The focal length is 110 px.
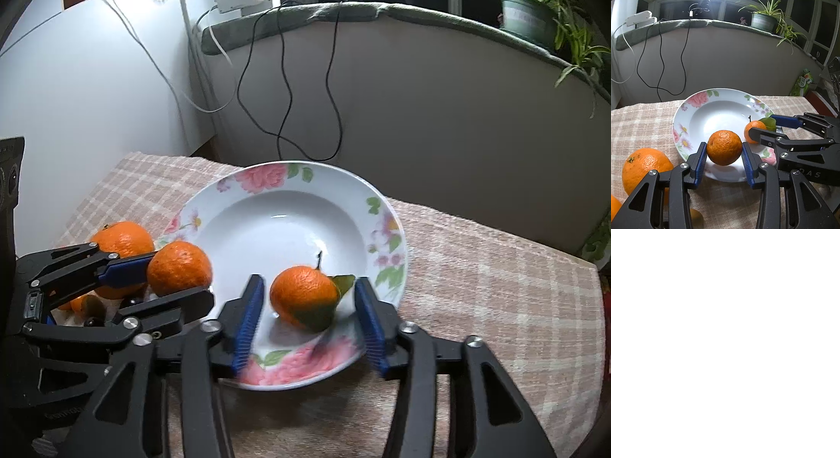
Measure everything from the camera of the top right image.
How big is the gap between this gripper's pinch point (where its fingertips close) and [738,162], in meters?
0.035

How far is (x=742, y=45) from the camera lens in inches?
16.87

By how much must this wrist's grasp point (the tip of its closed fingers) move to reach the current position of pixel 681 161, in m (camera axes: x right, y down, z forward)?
(-0.063, 0.031, 0.010)

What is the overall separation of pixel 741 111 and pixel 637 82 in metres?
0.489

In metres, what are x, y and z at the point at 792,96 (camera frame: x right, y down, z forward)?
(0.251, -0.068, 0.348)

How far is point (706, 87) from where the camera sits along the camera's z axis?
0.547m

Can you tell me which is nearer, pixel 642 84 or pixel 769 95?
pixel 642 84

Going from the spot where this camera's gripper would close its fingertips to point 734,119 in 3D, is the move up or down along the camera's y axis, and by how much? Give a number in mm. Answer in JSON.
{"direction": "up", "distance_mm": 28}

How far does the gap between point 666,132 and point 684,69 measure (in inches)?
14.18

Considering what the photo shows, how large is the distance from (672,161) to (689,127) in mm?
60

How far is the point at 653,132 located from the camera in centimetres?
16.2

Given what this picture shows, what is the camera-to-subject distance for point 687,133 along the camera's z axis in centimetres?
15.0

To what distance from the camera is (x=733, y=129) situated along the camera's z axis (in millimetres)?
190

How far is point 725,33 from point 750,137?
44.1cm

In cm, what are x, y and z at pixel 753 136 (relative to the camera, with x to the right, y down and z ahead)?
(3.7, 3.0, 14.1)

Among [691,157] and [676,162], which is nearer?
[691,157]

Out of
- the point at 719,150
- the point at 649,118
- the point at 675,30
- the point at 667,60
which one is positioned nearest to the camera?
the point at 719,150

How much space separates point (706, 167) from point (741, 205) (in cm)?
7.5

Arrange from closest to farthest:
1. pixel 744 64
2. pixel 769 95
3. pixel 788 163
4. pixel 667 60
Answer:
1. pixel 788 163
2. pixel 667 60
3. pixel 744 64
4. pixel 769 95

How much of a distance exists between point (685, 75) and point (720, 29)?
0.267 m

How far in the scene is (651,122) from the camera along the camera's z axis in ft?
0.574

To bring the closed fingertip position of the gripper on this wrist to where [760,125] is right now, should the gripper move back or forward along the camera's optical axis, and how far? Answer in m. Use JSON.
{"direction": "forward", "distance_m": 0.028}

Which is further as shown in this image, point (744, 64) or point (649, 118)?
point (744, 64)

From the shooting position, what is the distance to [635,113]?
17.9 centimetres

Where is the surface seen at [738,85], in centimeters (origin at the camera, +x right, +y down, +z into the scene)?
(7.0, -16.5, 59.6)

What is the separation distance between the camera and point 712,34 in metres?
0.357

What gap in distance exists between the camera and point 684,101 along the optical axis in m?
0.177
